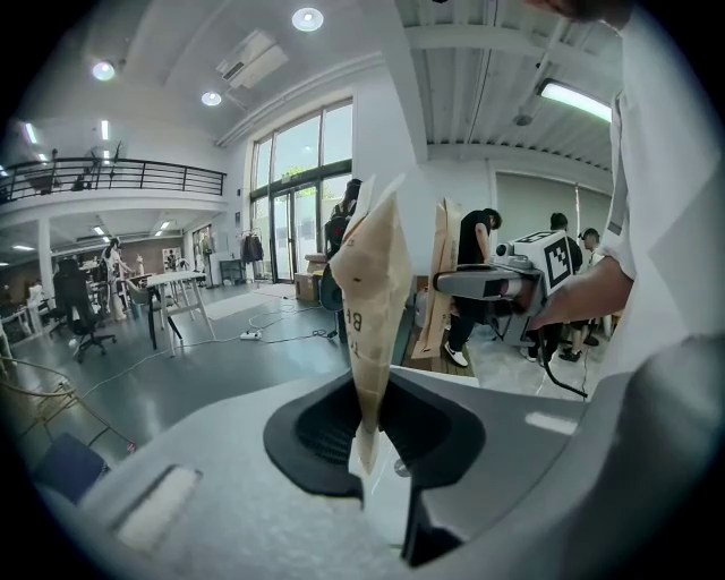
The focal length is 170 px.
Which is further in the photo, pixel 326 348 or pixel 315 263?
pixel 315 263

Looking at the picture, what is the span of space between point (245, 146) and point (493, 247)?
6.764 meters

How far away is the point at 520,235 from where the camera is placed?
212.1 cm

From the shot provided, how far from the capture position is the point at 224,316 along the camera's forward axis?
213.4cm

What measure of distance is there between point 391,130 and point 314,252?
2.903 meters

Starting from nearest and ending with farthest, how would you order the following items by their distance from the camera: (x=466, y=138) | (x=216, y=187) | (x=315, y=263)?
(x=466, y=138)
(x=315, y=263)
(x=216, y=187)

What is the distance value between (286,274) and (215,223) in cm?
372.3

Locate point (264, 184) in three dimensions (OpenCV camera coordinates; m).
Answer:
(-2.837, -2.894, 4.026)

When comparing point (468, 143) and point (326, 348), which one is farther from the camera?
point (468, 143)

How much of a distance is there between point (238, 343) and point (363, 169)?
325.3 centimetres

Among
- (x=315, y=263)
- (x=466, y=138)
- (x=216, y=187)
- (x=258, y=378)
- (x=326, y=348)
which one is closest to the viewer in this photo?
(x=258, y=378)

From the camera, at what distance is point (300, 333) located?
181.3 cm

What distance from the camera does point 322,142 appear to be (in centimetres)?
311.0

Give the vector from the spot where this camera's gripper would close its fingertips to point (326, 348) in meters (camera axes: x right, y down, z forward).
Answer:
(-0.365, 0.542, 1.436)

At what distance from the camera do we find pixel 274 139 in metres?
3.538

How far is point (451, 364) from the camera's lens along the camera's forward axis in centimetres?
161.5

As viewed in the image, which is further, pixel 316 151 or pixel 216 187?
pixel 216 187

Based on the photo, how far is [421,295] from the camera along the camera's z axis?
2.178 metres

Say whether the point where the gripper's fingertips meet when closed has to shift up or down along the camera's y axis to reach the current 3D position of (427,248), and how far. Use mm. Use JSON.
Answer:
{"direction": "up", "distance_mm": 663}

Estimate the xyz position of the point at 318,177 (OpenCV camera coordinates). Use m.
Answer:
(-0.990, -2.363, 3.286)

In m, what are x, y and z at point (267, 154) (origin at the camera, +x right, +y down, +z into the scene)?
(-2.778, -3.784, 3.809)

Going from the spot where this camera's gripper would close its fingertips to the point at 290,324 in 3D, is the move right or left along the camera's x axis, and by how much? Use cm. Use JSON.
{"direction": "left", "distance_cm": 94.0}

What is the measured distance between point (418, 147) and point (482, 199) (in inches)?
49.27

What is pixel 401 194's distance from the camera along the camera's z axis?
2.619 meters

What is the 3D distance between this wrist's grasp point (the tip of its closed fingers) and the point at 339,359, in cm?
141.3

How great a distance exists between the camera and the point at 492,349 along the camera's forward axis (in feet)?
6.213

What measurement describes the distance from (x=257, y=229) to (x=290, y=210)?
1149 millimetres
